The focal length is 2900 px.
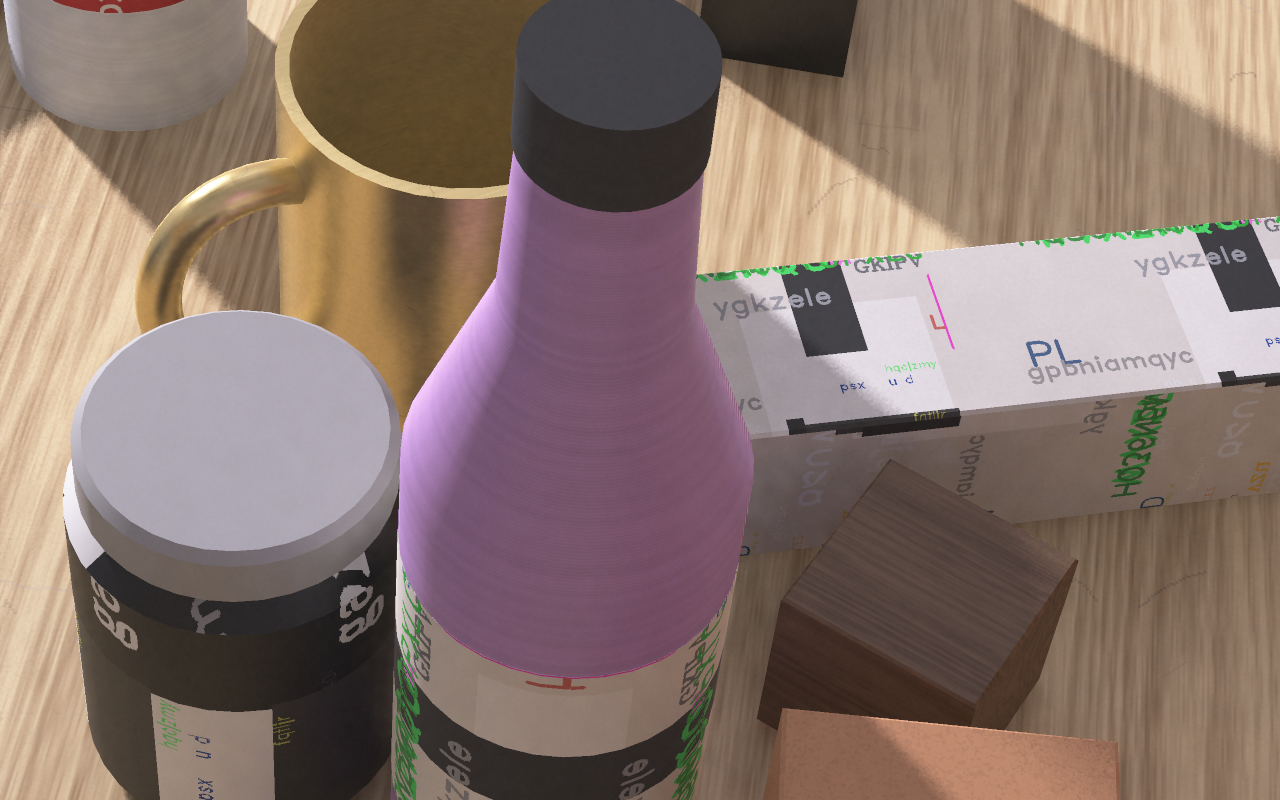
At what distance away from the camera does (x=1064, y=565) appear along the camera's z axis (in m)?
0.60

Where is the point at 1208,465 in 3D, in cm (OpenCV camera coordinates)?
(13.0, 1.5, 66.2)

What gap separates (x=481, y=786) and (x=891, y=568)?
0.12 m

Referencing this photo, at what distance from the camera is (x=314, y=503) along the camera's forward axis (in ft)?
1.75

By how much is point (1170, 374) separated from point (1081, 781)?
152mm

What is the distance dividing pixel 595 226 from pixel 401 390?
21.6 cm

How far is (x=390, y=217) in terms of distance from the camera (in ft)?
1.95

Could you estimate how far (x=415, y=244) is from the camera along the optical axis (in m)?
0.60

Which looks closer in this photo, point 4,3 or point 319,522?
point 319,522

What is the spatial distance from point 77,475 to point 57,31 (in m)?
0.20

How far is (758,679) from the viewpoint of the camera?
632 mm

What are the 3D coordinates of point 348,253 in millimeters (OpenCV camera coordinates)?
(-61, -31, 610)

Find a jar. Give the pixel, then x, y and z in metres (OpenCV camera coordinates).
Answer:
[236,560], at (-0.073, 0.029, 0.524)

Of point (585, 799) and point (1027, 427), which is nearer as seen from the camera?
point (585, 799)

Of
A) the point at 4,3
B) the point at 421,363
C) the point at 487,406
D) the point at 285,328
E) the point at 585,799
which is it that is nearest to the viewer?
the point at 487,406

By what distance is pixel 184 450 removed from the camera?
21.16 inches

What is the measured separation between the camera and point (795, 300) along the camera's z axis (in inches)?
25.36

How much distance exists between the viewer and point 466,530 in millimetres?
473
